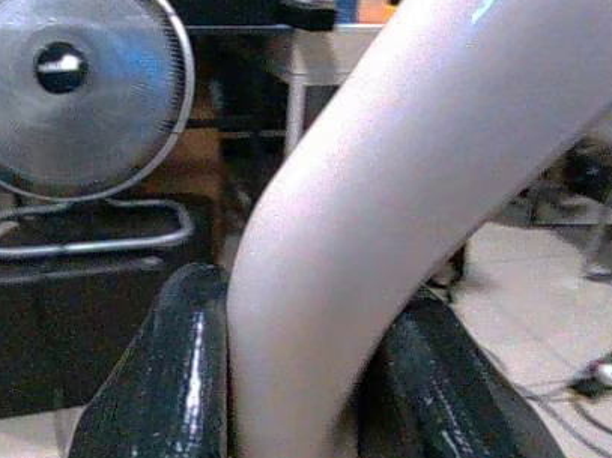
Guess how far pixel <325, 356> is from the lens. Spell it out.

Seven centimetres

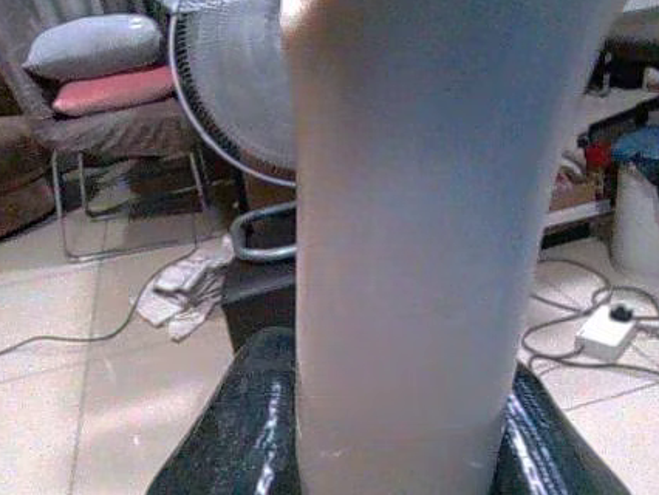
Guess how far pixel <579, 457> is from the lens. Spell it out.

Six centimetres

